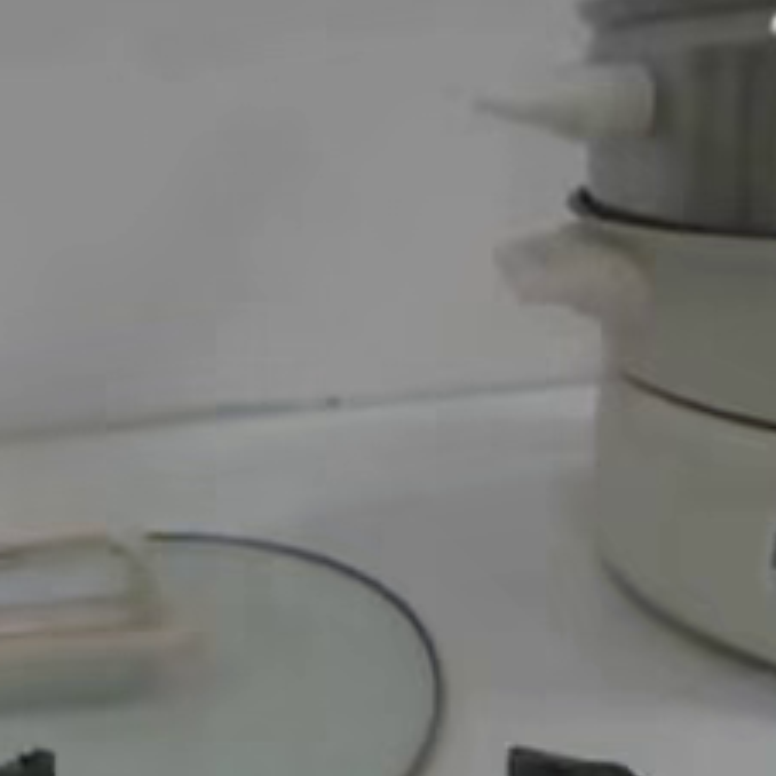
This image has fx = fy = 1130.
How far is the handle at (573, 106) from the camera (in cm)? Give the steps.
Real size ≈ 5.2 cm
Endpoints: (498, 117), (657, 94)
Size in the image = √((657 - 498)² + (117 - 94)²) = 161 px
Depth = focal length · real size / size in the image = 1130 · 5.2 / 161 = 36.5 cm
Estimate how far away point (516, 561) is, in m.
0.49
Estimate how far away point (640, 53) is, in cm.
35.8
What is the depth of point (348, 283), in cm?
71.1
